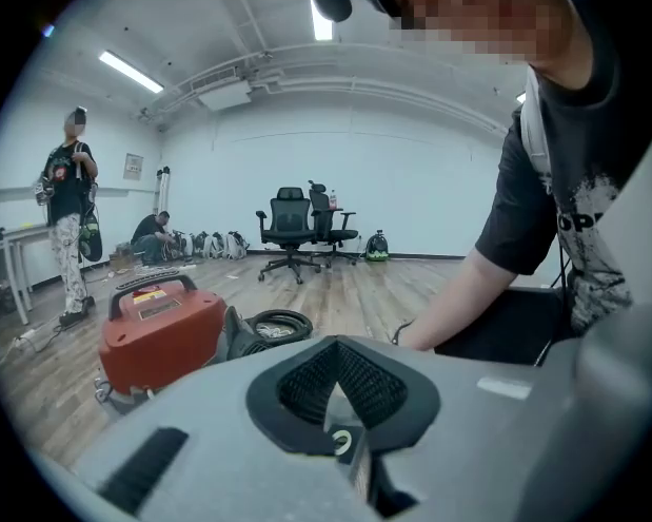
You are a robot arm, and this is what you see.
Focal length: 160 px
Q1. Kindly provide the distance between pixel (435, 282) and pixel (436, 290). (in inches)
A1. ~11.6 in

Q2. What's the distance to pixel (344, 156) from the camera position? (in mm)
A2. ~2484 mm

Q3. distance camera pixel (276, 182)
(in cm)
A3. ~265.4 cm

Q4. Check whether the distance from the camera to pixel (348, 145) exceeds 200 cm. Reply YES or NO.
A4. YES

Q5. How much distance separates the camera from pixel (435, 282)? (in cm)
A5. ~160.9 cm

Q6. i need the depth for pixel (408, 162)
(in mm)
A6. ~2410 mm

